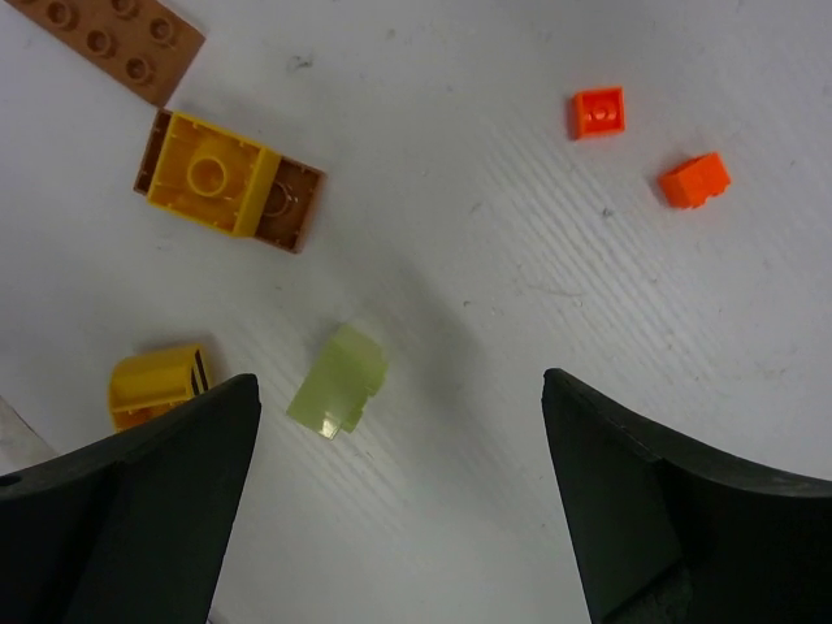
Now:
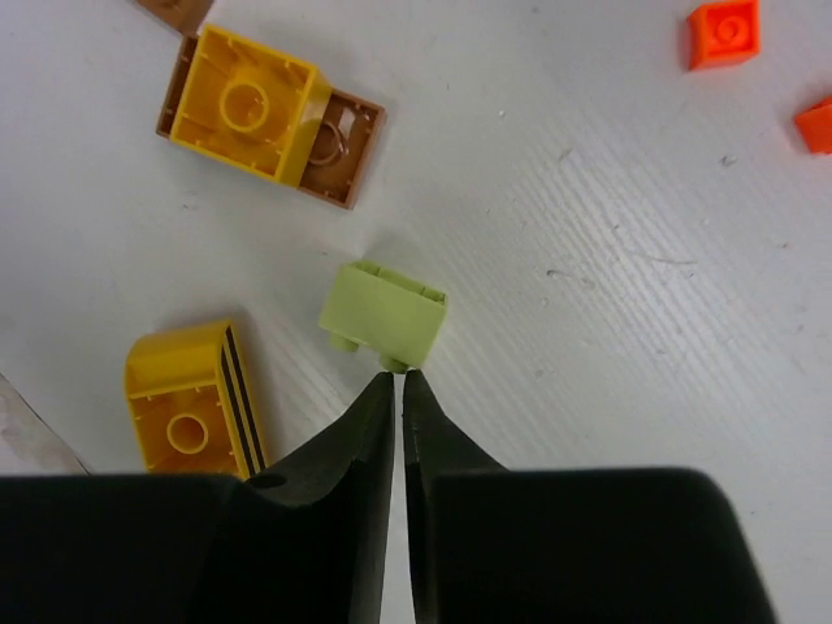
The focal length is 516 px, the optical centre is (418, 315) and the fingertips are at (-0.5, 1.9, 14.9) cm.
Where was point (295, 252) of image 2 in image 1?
[253, 287]
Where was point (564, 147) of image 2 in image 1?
[476, 201]
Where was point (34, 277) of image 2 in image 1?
[27, 309]
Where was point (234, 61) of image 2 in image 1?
[199, 136]
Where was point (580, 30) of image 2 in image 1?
[486, 107]
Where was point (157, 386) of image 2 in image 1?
[137, 402]
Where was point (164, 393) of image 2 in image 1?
[143, 407]
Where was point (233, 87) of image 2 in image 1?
[198, 161]
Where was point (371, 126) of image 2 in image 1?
[313, 187]
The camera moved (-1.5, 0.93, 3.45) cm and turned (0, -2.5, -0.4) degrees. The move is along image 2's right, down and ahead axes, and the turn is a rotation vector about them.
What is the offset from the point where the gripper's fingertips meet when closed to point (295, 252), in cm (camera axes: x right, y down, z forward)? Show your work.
Same point in image 1: (253, 287)
Lens distortion: small
Without the rotation = (253, 287) rotated by (0, 2.5, 0.4) degrees = (278, 286)
Parallax in y = 286 - 252 = 34 px
Pixels from centre = 286 - 315 = -29 px
Depth = (focal length * move down - pixels from centre * move ahead) / parallax = (516 * 0.93 - (-29) * 3.45) / 34 = (479.88 - (-100.05)) / 34 = 579.93 / 34 = 17.1 cm
Right of the camera = (x - centre x) * depth / focal length = (295 - 418) * 17.1 / 516 = -4.1 cm
Down from the camera = (y - centre y) * depth / focal length = (252 - 315) * 17.1 / 516 = -2.1 cm
From the fingertips = (right, down, depth) - fingertips = (-4.1, -2.1, 17.1) - (-0.5, 1.9, 14.9) = (-3.6, -4.0, 2.2) cm
Between the fingers? no
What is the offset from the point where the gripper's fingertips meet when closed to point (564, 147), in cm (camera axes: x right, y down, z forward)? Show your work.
Same point in image 1: (476, 201)
Lens distortion: small
Without the rotation = (476, 201) rotated by (0, 2.5, 0.4) degrees = (500, 201)
Parallax in x = 500 - 564 = -64 px
Pixels from centre = 500 - 418 = 82 px
Depth = (focal length * move right - pixels from centre * move ahead) / parallax = (516 * (-1.5) - 82 * 3.45) / (-64) = (-774 - 282.9) / (-64) = -1056.9 / (-64) = 16.5 cm
Right of the camera = (x - centre x) * depth / focal length = (564 - 418) * 16.5 / 516 = 4.7 cm
Down from the camera = (y - centre y) * depth / focal length = (147 - 315) * 16.5 / 516 = -5.4 cm
From the fingertips = (right, down, depth) - fingertips = (4.7, -5.4, 16.5) - (-0.5, 1.9, 14.9) = (5.2, -7.3, 1.6) cm
Between the fingers? no
